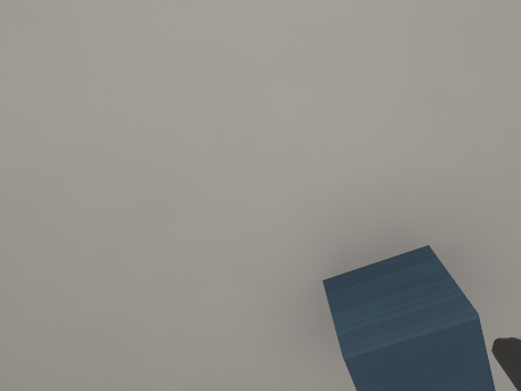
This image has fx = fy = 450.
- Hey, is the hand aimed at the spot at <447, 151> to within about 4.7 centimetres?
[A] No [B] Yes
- A
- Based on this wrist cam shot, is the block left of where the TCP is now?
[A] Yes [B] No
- B
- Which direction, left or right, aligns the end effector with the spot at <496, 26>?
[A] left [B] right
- B
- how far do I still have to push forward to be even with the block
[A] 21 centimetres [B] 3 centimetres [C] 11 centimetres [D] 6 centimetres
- B
